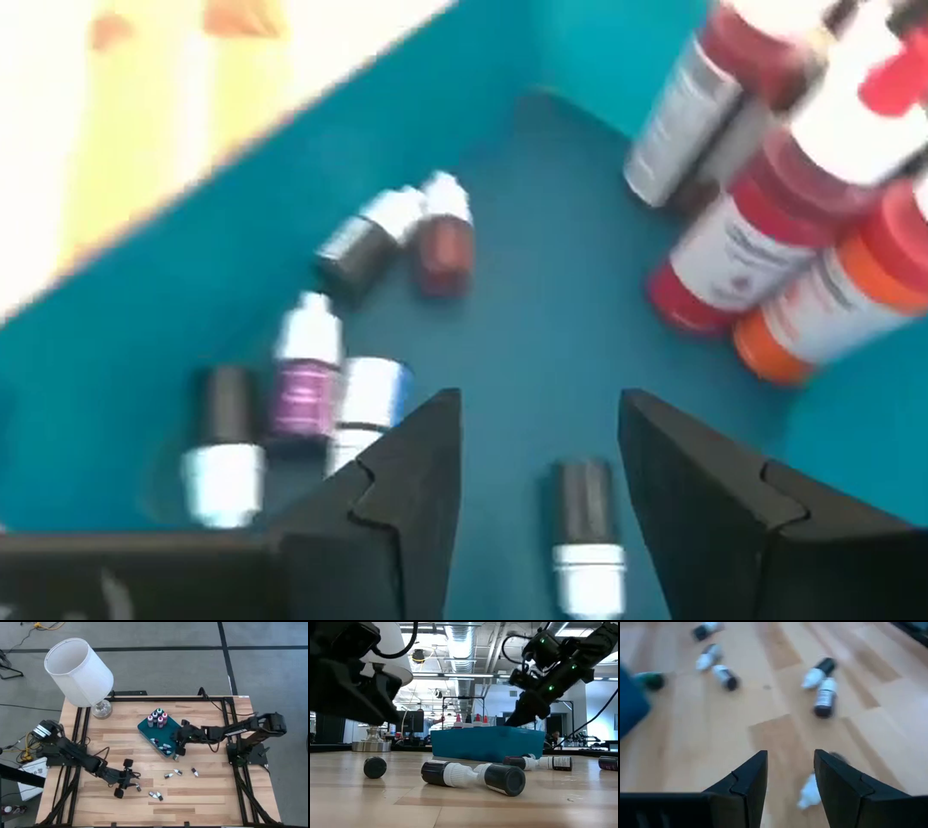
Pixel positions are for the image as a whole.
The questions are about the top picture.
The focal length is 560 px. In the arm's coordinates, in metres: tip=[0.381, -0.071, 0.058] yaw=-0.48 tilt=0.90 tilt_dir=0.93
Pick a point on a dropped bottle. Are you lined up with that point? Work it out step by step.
Dropped bottle: pixel (585, 535)
Where the gripper would land, going straight down: (475, 488)
Error right in the image ≈ 0.029 m
Error up in the image ≈ -0.014 m
Image right, in the arm's axes = (cos(yaw), sin(yaw)) = (cos(-0.48), sin(-0.48)) = (0.887, -0.462)
Image up, in the arm's axes = (-sin(yaw), cos(yaw)) = (0.462, 0.887)
Move = error right × image right + error up × image up = 0.029 × (0.887, -0.462) + (-0.014) × (0.462, 0.887) = (0.019, -0.026) m
Goal = tip + move = (0.381, -0.071) + (0.019, -0.026) = (0.400, -0.097) m
Distance to move = √(0.019² + (-0.026)²) = 0.032 m
Lined up (within 0.02 m)? 0.032 ≥ 0.02, so no
